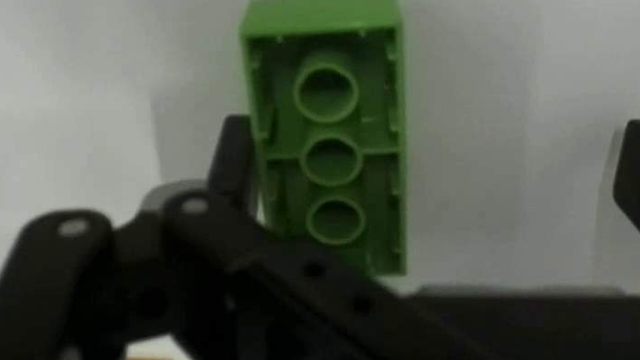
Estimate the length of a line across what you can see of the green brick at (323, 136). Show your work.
Real size ≈ 3.2 cm
Endpoints: (255, 140), (405, 132)
Apparent size = √((405 − 255)² + (140 − 132)²) = 150 px
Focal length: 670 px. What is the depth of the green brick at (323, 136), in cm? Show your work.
Depth = focal length × real size / apparent size = 670 × 3.2 / 150 = 14.3 cm
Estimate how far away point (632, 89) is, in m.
0.156
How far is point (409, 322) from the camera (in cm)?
7.9
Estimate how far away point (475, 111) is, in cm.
16.1
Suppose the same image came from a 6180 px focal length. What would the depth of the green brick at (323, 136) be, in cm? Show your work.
Depth = focal length × real size / apparent size = 6180 × 3.2 / 150 = 131.8 cm
